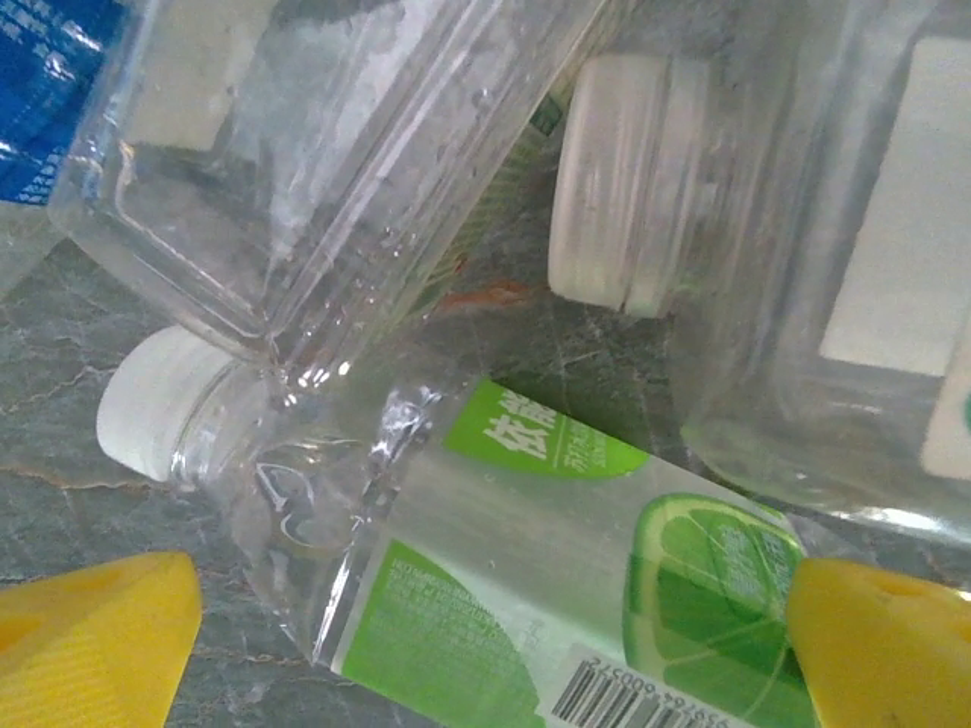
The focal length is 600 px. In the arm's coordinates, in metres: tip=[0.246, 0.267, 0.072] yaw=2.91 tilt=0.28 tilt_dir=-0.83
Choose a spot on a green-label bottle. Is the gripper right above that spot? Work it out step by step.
Green-label bottle: at (577, 607)
Where the gripper would land: (494, 582)
Gap right in the image ≈ 0.013 m
Gap up in the image ≈ -0.001 m
Image right, in the arm's axes = (cos(yaw), sin(yaw)) = (cos(2.91), sin(2.91)) = (-0.973, 0.230)
Image up, in the arm's axes = (-sin(yaw), cos(yaw)) = (-0.230, -0.973)
Move = gap right · image right + gap up · image up = 0.013 · (-0.973, 0.230) + (-0.001) · (-0.230, -0.973) = (-0.012, 0.004) m
Target = tip + move = (0.246, 0.267) + (-0.012, 0.004) = (0.234, 0.271) m
Length of the move = √((-0.012)² + 0.004²) = 0.013 m
Lined up (within 0.02 m)? 0.013 < 0.02, so yes
